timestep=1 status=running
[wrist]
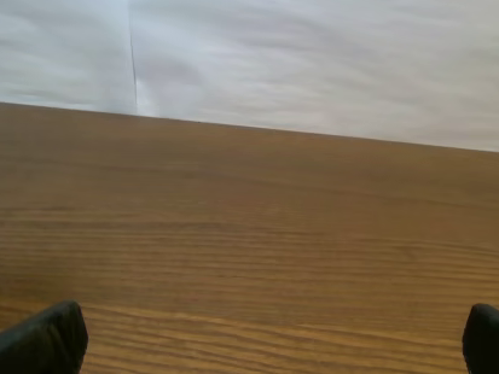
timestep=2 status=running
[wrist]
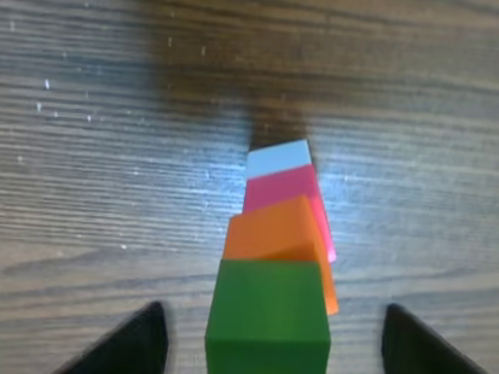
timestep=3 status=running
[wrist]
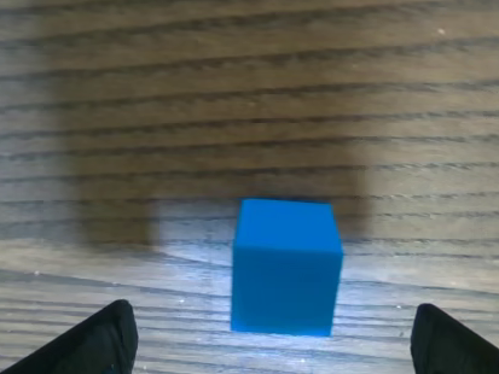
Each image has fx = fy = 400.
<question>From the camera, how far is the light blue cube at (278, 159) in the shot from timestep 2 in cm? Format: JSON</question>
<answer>{"estimate_cm": 15.6}</answer>
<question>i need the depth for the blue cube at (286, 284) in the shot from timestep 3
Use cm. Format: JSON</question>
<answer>{"estimate_cm": 9.2}</answer>
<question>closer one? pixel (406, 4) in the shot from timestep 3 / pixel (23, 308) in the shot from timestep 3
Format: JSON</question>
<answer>{"estimate": "pixel (406, 4) in the shot from timestep 3"}</answer>
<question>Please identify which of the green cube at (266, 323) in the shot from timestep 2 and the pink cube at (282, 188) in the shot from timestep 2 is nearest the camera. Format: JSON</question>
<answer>{"estimate": "green cube"}</answer>
